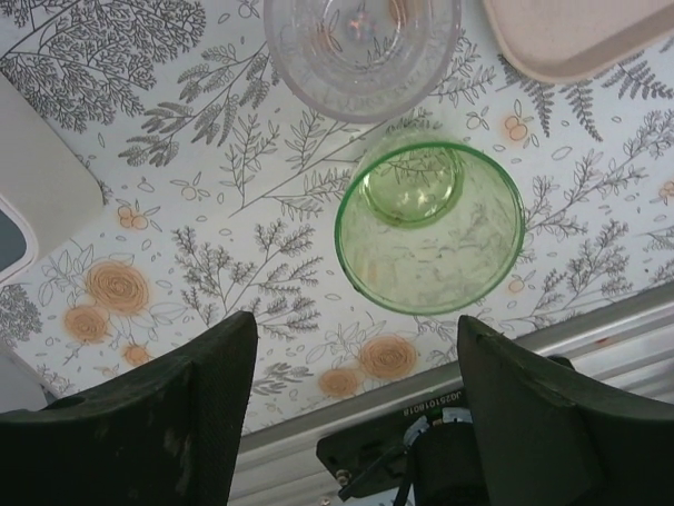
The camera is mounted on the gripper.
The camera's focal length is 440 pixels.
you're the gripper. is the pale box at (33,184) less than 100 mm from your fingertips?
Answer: No
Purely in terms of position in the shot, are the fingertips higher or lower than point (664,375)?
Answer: Higher
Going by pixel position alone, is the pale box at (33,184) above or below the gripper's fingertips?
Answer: Above
